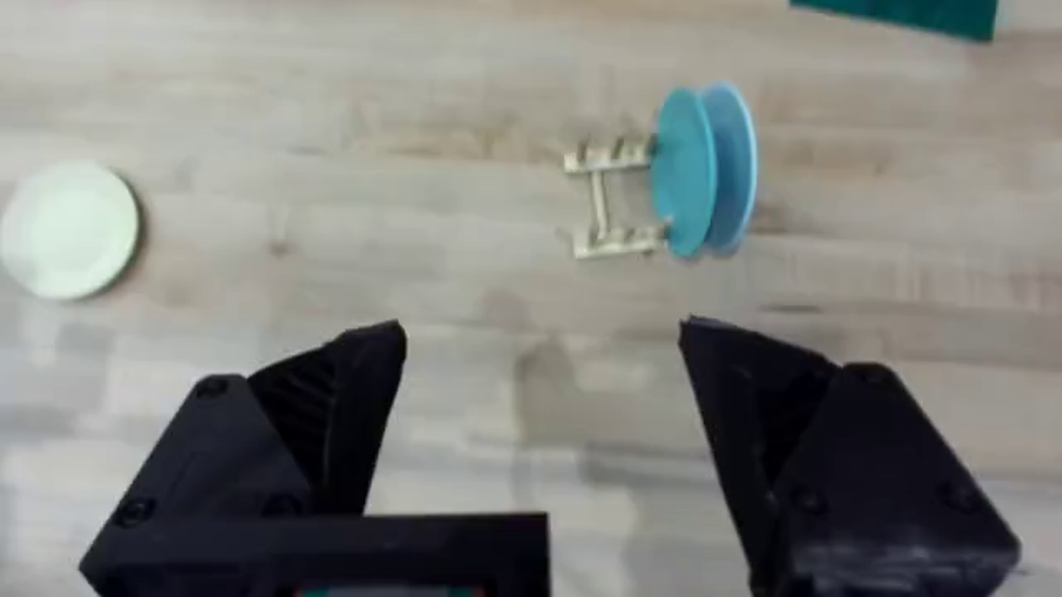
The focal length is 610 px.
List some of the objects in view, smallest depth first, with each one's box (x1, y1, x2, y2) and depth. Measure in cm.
1. blue plate: [702, 83, 758, 254]; 37.1 cm
2. blue plate: [650, 90, 717, 257]; 40.2 cm
3. white plate: [0, 161, 139, 300]; 49.7 cm

